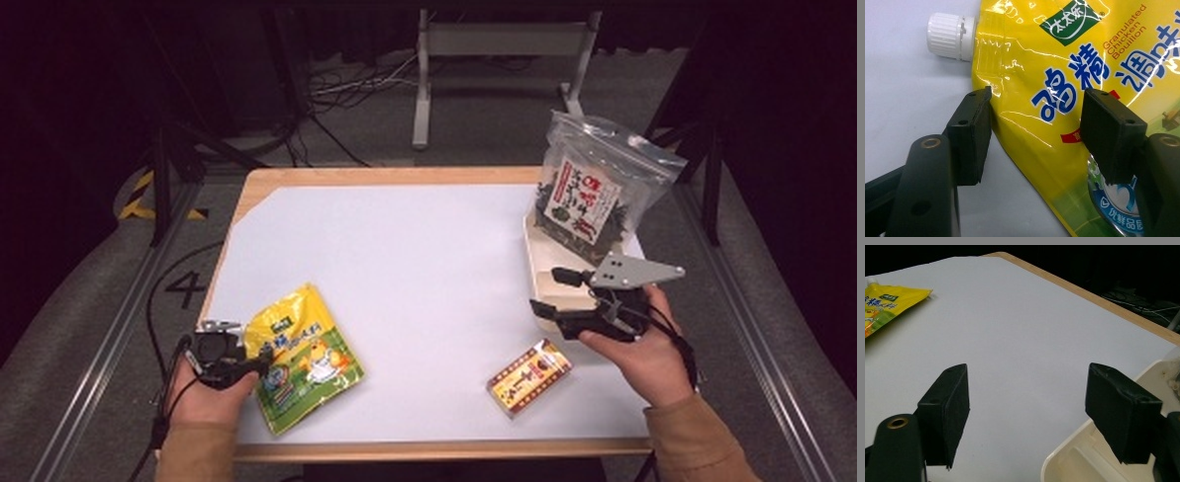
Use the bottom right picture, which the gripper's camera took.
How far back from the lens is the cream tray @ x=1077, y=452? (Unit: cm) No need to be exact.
The cream tray @ x=1077, y=452 sits about 16 cm away.
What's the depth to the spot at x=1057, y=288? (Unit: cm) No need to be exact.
About 49 cm.
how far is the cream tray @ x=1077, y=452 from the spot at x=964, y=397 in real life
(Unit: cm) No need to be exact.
~11 cm
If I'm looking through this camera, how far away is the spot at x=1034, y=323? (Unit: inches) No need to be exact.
Approximately 15 in.
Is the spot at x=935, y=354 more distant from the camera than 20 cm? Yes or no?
Yes
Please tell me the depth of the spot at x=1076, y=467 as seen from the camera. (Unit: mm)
That's 163 mm.
